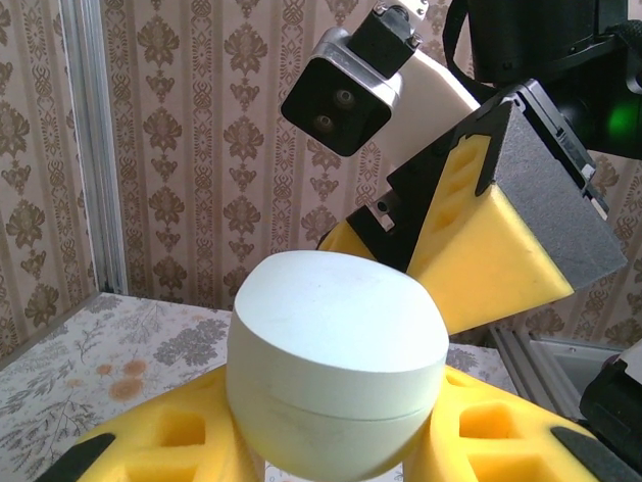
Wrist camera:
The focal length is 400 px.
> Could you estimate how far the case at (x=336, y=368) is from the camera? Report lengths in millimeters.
The camera is 62 millimeters from the case at (x=336, y=368).
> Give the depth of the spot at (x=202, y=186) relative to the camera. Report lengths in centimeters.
I'd estimate 69.8 centimeters.
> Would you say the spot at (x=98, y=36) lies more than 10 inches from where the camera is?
Yep
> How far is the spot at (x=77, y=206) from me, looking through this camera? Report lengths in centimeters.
68.3 centimeters.
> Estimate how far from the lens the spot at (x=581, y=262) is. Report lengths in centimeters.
The camera is 10.3 centimeters from the spot at (x=581, y=262).
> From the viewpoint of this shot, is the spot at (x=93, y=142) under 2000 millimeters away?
Yep
